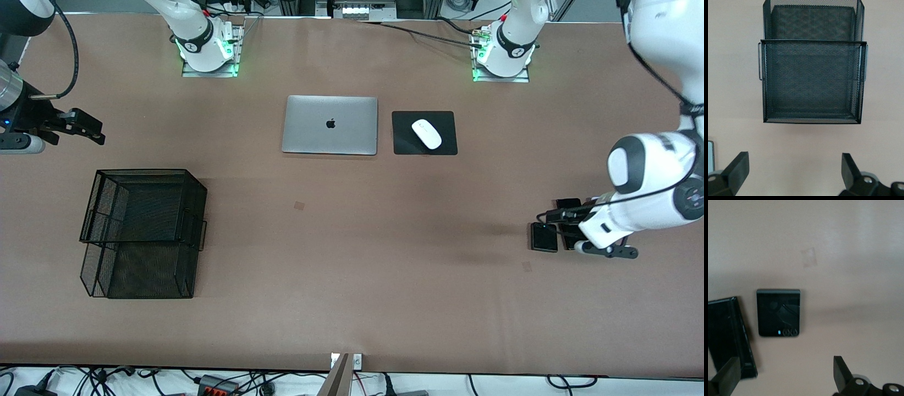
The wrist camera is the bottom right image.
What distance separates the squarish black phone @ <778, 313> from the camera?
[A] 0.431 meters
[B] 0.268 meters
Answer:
B
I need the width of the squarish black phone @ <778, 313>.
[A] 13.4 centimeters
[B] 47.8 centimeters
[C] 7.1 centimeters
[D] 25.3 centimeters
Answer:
C
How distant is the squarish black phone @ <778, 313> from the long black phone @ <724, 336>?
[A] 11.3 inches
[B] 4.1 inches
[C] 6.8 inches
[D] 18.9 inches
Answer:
B
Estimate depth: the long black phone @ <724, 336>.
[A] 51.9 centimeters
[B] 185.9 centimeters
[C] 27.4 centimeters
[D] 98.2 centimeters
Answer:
C
